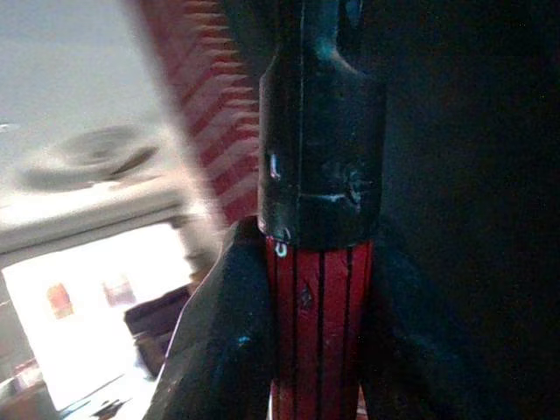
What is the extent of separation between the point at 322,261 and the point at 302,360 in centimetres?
2.2

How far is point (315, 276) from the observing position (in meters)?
0.063

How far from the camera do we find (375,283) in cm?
6.5

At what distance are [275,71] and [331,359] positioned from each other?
5.4cm

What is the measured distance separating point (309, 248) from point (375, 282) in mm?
15

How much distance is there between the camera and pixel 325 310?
0.065 metres

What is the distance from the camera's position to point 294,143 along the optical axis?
59 millimetres

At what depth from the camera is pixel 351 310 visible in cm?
6.6

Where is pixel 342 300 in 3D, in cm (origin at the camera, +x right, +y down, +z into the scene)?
(1.1, 1.7, 6.5)

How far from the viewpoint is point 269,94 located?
0.203 feet

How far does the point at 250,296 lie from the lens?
6.1 cm

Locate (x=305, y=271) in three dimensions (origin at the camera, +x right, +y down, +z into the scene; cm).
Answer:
(0.4, 1.1, 6.3)

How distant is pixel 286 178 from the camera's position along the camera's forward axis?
2.40 inches

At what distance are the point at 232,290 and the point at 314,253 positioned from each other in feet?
0.051

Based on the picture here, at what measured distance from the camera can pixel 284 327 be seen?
6.7 cm

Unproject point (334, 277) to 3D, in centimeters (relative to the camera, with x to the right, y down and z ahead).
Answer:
(0.9, 1.2, 6.3)

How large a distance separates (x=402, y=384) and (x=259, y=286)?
0.091 feet
